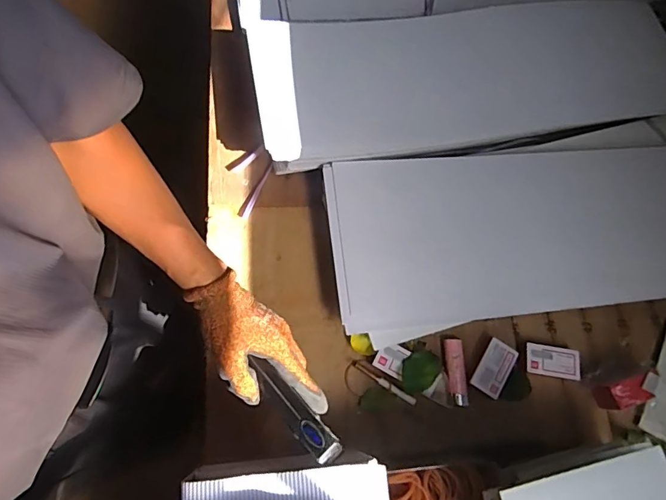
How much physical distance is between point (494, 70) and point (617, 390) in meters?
0.47

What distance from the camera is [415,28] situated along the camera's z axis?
71.0 cm

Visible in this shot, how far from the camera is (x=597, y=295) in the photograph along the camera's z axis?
61.4cm

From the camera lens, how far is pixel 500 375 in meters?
0.58

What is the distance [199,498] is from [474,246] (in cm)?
44.5

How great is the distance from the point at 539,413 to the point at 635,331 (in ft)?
0.56

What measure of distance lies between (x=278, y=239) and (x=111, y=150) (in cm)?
27.3

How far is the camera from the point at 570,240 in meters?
0.64

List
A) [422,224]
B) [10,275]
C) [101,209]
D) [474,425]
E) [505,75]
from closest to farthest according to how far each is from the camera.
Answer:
[10,275]
[101,209]
[474,425]
[422,224]
[505,75]

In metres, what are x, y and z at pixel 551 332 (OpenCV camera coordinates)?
(0.286, 0.109, 0.616)

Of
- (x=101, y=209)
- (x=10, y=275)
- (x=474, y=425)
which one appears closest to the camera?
(x=10, y=275)

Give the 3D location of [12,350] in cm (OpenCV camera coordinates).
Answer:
(-20.8, 6.5, 28.4)

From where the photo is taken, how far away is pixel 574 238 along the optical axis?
2.092 feet

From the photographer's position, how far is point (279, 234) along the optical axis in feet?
2.04

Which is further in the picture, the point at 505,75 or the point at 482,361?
the point at 505,75

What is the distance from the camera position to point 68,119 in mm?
326

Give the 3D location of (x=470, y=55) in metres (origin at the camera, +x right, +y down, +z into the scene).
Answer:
(0.209, -0.298, 0.710)

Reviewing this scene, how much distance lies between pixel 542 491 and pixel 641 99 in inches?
23.66

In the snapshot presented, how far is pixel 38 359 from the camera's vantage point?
30.1 centimetres

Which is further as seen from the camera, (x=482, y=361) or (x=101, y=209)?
(x=482, y=361)

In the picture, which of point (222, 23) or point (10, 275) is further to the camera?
point (222, 23)

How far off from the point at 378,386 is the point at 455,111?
0.45m

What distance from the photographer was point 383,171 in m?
0.63
